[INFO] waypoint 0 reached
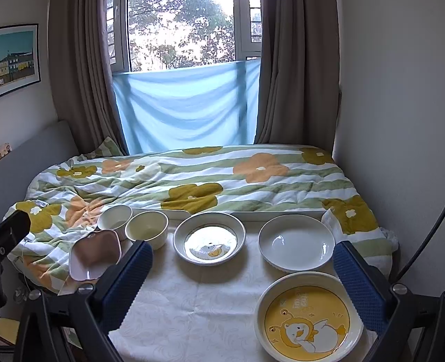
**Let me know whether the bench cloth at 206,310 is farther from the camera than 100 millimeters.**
Yes.

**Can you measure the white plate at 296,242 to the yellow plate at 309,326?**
214 millimeters.

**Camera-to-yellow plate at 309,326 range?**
287 millimeters.

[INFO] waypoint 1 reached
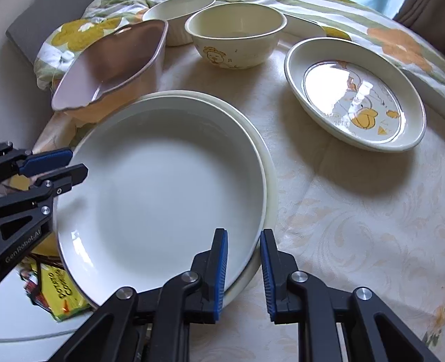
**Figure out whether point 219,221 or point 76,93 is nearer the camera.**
Point 219,221.

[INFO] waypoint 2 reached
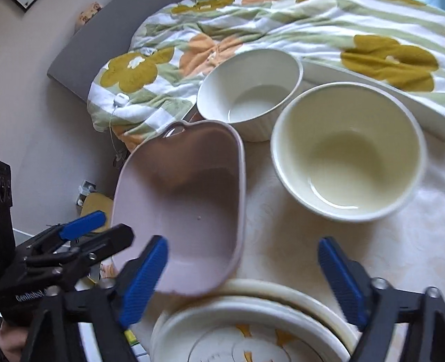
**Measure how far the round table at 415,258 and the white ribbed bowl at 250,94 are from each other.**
232 millimeters.

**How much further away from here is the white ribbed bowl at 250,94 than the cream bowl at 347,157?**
70 millimeters.

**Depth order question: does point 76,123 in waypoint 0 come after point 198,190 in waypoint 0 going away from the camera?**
Yes.

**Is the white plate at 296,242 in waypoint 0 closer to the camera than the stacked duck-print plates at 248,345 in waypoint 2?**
No.

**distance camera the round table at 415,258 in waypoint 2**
107 millimeters.

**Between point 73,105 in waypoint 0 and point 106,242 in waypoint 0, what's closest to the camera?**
Point 106,242 in waypoint 0.

